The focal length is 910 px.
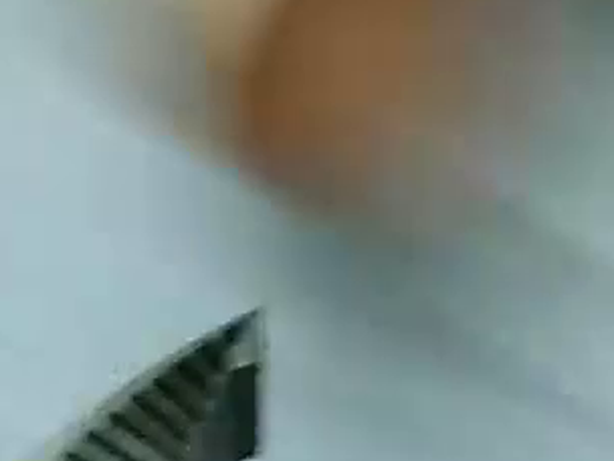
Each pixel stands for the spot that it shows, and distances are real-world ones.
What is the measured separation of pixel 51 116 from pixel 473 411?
19.0cm

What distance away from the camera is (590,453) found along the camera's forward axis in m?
0.282

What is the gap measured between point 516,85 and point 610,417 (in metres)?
0.131

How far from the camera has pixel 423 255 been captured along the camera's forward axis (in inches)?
14.49

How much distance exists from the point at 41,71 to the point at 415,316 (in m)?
0.172

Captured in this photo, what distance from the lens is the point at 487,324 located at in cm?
33.2

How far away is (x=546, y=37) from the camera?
0.335 meters

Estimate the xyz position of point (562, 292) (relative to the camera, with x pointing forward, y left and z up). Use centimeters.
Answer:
(30.5, -8.5, -2.0)

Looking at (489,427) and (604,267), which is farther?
(489,427)

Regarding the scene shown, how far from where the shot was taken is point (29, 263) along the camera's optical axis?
345 mm

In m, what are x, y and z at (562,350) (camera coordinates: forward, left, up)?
(0.300, -0.083, -0.039)

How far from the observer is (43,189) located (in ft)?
1.130

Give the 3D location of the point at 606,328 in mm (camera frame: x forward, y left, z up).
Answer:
(285, -93, -30)

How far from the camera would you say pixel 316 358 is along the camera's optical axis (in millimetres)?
370

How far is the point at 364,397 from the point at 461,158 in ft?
0.339

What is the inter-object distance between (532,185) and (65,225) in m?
0.174

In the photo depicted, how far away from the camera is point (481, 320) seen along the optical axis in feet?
1.101

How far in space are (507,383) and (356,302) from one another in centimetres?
7.5

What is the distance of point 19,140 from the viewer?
341mm
